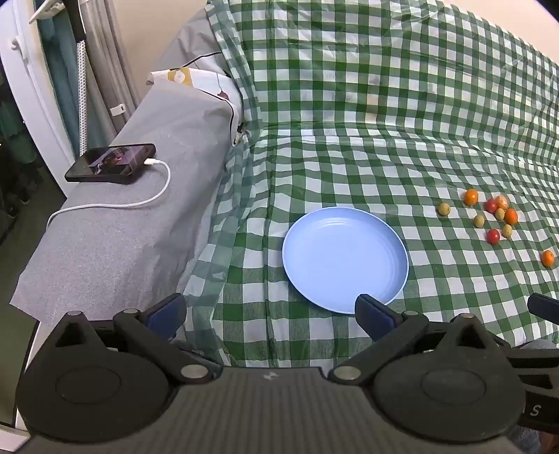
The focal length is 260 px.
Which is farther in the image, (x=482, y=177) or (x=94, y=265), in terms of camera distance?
(x=482, y=177)

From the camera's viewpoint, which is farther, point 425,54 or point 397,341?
point 425,54

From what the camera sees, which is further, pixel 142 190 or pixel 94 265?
pixel 142 190

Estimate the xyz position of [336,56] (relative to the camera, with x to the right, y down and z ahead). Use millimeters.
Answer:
(161, -446, 534)

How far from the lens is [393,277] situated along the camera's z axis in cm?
35.9

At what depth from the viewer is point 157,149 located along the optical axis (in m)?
0.351

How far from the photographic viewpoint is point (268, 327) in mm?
330

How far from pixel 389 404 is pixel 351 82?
0.707 metres

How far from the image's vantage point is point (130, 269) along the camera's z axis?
25.7cm

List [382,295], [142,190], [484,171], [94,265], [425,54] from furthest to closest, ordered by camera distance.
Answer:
1. [484,171]
2. [425,54]
3. [382,295]
4. [142,190]
5. [94,265]

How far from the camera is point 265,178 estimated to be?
1.681 ft

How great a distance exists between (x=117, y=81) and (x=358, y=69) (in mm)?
804

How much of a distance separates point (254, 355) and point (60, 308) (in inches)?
9.47

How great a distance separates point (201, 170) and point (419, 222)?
16.07 inches

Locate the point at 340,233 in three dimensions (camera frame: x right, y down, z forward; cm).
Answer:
(11.3, 0.0, 42.5)

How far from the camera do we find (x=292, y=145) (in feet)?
1.957

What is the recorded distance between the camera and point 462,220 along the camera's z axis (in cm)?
43.5

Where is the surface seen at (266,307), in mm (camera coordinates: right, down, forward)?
(-8, 102, 346)

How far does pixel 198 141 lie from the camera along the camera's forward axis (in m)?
0.422

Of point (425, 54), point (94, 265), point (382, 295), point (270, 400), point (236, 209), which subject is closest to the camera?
point (270, 400)

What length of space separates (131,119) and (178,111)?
0.313 feet

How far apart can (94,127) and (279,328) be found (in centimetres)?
81.3

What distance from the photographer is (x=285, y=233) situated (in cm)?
43.0
